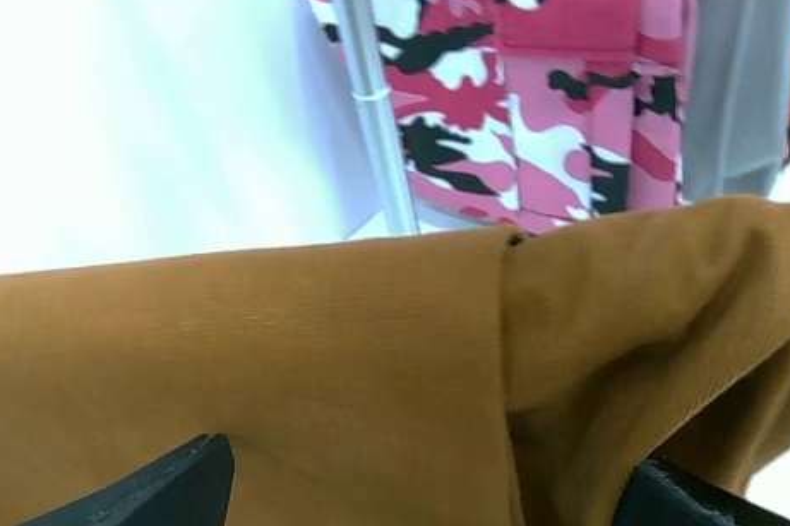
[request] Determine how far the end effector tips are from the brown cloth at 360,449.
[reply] ~2 cm
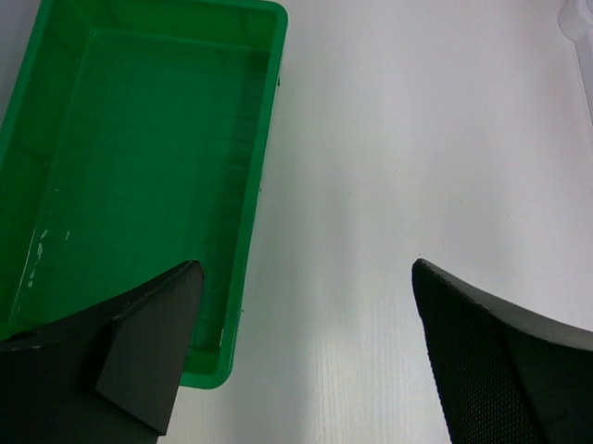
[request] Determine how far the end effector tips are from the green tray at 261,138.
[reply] ~21 cm
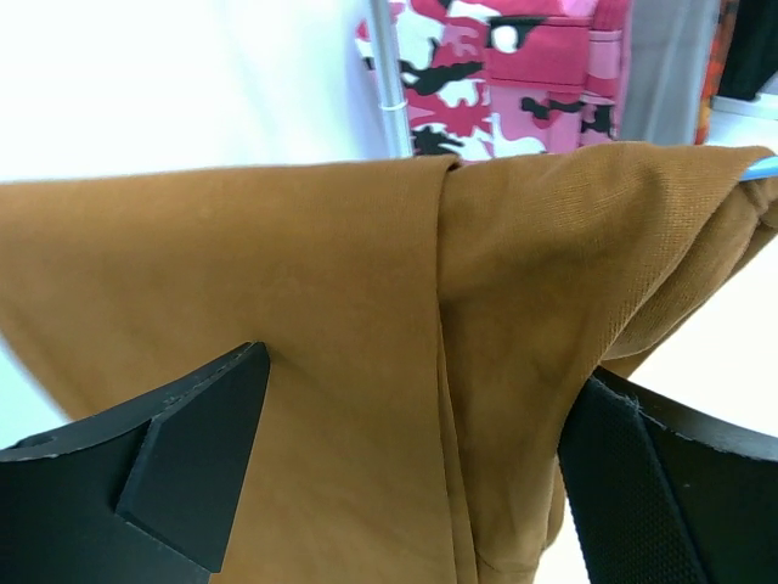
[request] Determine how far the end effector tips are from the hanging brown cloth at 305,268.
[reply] ~4 cm
